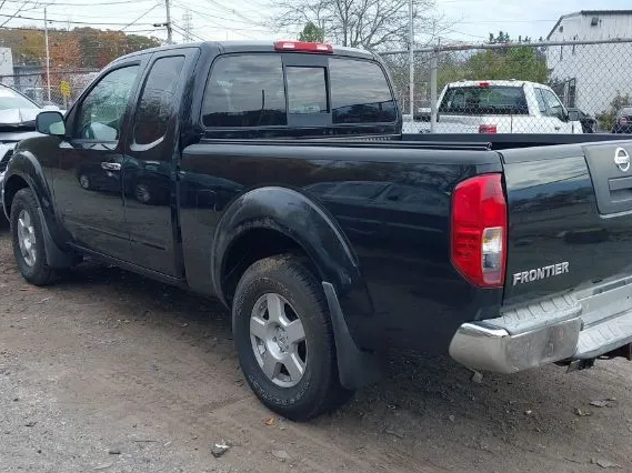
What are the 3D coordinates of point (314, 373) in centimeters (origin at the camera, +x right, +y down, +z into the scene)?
(-1, 67, 372)

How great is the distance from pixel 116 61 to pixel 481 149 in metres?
3.20

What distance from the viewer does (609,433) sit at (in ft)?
12.7

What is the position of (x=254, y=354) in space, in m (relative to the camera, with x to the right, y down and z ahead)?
(-0.33, 0.65, 4.17)

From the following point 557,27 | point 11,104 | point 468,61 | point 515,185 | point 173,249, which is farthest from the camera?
point 557,27

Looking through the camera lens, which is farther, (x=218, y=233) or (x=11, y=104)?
(x=11, y=104)

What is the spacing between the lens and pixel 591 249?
11.0 feet

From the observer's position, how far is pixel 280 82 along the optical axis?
4.94 metres

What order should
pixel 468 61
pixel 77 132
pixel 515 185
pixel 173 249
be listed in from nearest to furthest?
pixel 515 185 → pixel 173 249 → pixel 77 132 → pixel 468 61

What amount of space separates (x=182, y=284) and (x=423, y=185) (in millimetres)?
2185

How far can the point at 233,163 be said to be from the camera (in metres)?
4.12

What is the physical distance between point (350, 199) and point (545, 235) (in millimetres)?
864

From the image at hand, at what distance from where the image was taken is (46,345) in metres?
5.32

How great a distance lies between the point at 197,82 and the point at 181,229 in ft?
2.88

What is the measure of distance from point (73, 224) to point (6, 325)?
906mm

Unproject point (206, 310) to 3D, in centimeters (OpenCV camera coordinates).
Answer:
(-87, 58, 603)

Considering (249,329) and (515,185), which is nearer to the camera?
(515,185)

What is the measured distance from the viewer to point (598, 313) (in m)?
3.50

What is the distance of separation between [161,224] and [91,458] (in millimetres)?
1588

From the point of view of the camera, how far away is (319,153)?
11.9 feet

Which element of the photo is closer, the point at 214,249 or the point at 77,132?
the point at 214,249

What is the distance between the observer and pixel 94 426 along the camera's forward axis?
403 centimetres

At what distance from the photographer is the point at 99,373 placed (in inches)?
189
